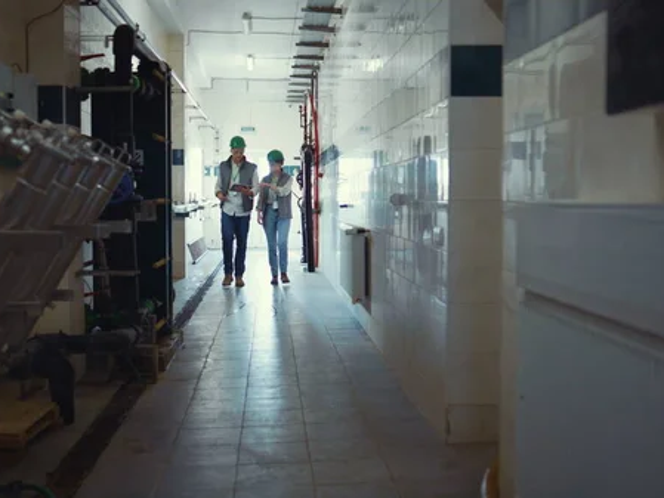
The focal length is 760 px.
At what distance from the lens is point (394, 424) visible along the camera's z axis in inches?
130

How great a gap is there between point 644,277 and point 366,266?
4004 mm

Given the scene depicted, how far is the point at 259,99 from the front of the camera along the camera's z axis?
1387 cm

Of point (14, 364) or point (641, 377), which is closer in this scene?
point (641, 377)

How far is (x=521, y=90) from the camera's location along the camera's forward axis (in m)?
2.03

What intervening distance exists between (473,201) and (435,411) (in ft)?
2.98

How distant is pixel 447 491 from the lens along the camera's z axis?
2.58 meters

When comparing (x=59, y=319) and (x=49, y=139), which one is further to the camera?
(x=59, y=319)

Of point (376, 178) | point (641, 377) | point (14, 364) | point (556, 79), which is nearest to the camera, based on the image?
point (641, 377)

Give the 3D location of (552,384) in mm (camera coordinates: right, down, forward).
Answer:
(418, 258, 1471)

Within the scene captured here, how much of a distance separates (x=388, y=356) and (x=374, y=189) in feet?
3.51

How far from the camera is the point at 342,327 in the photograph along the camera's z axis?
566 cm

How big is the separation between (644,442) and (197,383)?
10.3 feet

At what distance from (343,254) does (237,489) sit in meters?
3.33

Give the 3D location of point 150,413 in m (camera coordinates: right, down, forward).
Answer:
(-0.83, 0.75, 3.45)

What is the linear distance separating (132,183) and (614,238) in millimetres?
3073

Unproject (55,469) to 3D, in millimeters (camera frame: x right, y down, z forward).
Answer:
(-993, 792, 2694)

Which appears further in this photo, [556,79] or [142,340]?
[142,340]

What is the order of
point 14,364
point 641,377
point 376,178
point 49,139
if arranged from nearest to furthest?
point 641,377, point 49,139, point 14,364, point 376,178

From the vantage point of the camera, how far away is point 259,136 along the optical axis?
13.9m

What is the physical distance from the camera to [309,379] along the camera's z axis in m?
4.10

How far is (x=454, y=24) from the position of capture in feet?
9.43

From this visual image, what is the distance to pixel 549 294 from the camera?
1.47m
